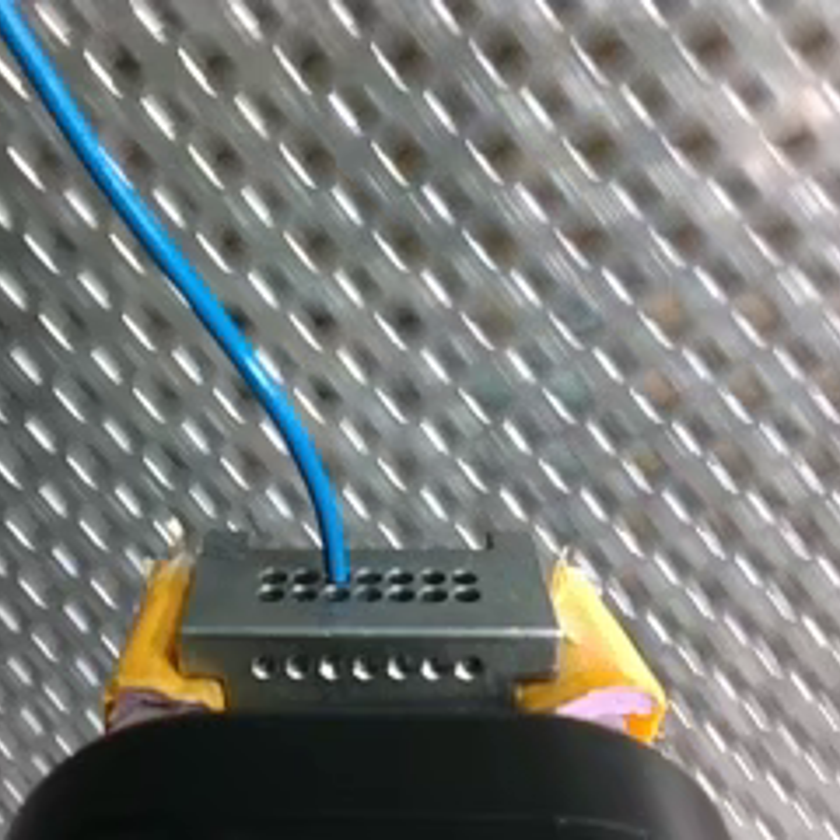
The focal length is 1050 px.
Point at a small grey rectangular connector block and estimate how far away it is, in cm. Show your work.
Pixel: (425, 638)
Edge pixels: (183, 620), (558, 625)
Size in pixels = sqrt((558 - 183)**2 + (625 - 620)**2) = 375 px
Physical size ~ 4.1 cm
Distance from the camera = focal length * physical size / size in pixels = 1050 * 4.1 / 375 = 11.5 cm
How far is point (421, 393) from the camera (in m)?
0.255
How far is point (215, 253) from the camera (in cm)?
24.2
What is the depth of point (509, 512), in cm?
27.0
